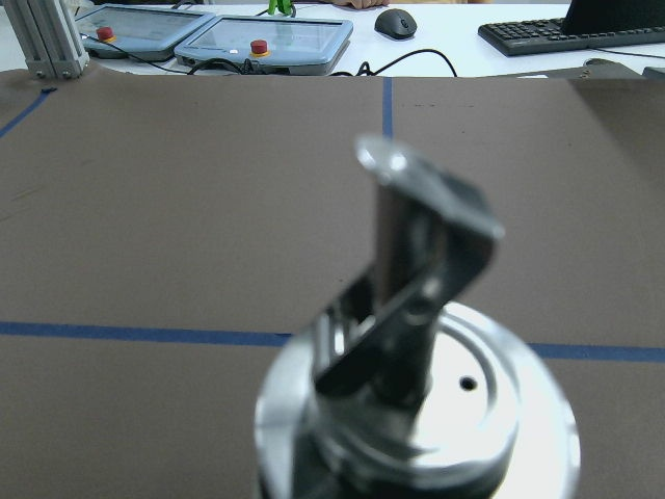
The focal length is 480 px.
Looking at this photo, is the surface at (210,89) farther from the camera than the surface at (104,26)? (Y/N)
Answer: N
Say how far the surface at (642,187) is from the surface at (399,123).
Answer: 9.0 inches
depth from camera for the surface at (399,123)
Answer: 19.7 inches
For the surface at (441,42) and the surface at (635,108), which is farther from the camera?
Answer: The surface at (441,42)
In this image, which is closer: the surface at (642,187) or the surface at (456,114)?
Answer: The surface at (642,187)
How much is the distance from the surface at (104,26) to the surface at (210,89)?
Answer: 20.1 inches
